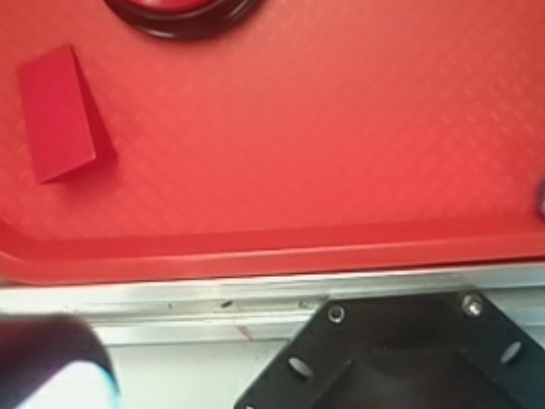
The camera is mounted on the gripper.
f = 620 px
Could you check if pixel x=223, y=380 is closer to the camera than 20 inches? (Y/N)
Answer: Y
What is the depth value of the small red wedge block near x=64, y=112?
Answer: 11.2 inches
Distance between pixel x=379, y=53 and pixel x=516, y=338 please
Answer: 5.6 inches
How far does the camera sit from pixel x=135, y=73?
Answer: 11.6 inches
